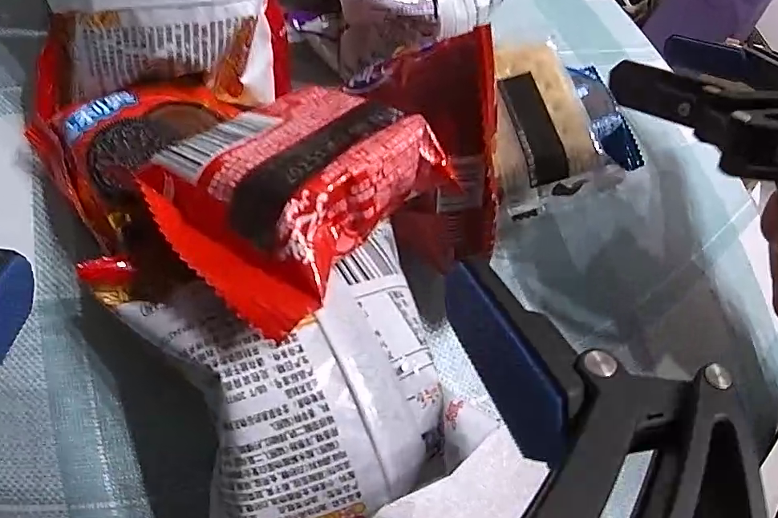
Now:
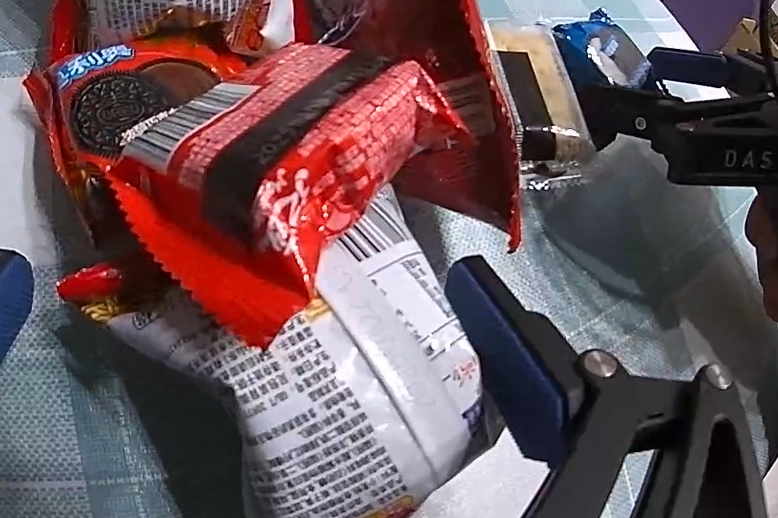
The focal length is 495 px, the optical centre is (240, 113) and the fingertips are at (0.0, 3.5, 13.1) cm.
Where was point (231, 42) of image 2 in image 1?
[213, 89]
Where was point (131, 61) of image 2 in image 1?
[137, 107]
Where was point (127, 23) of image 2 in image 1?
[109, 73]
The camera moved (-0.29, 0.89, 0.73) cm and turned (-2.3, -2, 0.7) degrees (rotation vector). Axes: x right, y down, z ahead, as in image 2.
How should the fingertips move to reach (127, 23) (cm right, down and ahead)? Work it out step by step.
In image 1: (109, 73)
Lens distortion: small
Without the rotation = (109, 73) rotated by (2.3, 2, -0.7) degrees = (126, 55)
Disparity in y = 55 - 23 = 32 px
Pixels from centre = 55 - 113 = -58 px
Depth = (focal length × move down - pixels from centre × move ahead) / disparity = (495 × 0.89 - (-58) × 0.73) / 32 = (440.55 - (-42.34)) / 32 = 482.89 / 32 = 15.1 cm
Right of the camera ≈ -3.6 cm
Down from the camera ≈ -2.8 cm
From the fingertips = (right, down, depth) - fingertips = (-3.6, -2.8, 15.1) - (0.0, 3.5, 13.1) = (-3.6, -6.3, 2.0) cm
Between the fingers? no
